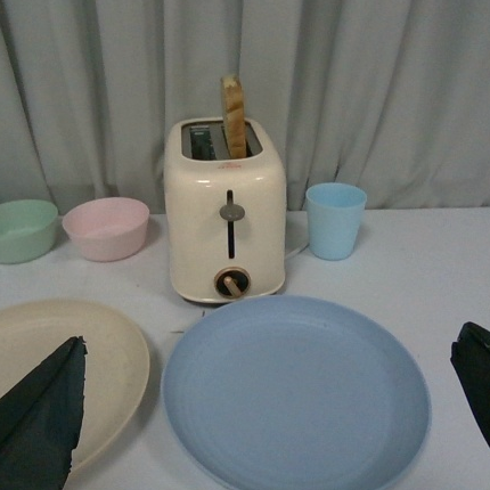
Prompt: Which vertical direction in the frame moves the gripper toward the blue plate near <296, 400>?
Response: Down.

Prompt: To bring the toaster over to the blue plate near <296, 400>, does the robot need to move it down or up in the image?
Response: Down.

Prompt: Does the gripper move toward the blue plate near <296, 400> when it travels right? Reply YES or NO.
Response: YES.

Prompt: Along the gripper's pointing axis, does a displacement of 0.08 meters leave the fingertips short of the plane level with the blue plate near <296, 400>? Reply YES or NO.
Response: YES.

